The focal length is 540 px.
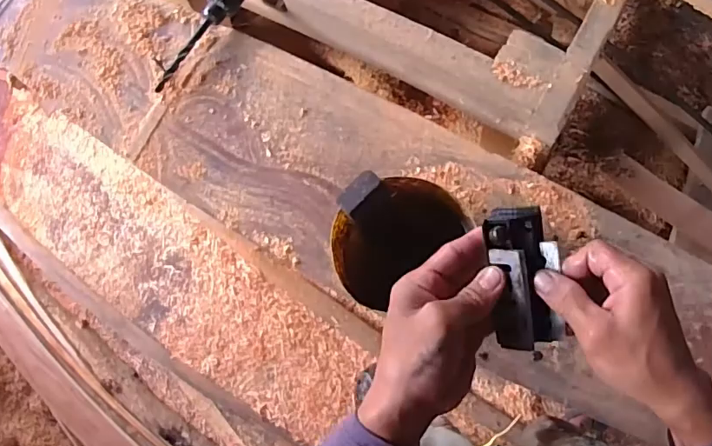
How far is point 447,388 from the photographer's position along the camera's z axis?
35.3 centimetres

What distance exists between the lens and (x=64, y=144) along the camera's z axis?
5.874 ft

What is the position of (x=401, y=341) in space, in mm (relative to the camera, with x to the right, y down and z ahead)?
(29, 79, 353)

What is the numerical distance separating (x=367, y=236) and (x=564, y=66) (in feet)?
1.289

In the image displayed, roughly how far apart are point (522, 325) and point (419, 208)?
0.305 m

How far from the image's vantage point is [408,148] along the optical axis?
784 mm

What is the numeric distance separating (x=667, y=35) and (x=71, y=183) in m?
2.159

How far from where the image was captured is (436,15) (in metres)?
1.569

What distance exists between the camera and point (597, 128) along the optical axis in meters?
1.414

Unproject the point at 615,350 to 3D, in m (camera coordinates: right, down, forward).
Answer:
(0.165, 0.085, 0.309)

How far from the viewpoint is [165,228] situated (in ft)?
5.383

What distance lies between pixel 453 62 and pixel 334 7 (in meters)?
0.220

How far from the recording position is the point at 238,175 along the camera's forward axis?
0.819m

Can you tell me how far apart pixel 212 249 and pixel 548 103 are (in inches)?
44.71

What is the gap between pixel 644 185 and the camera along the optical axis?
1266 mm

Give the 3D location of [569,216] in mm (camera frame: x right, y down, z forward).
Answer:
(307, -9, 729)

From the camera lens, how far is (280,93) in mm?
839
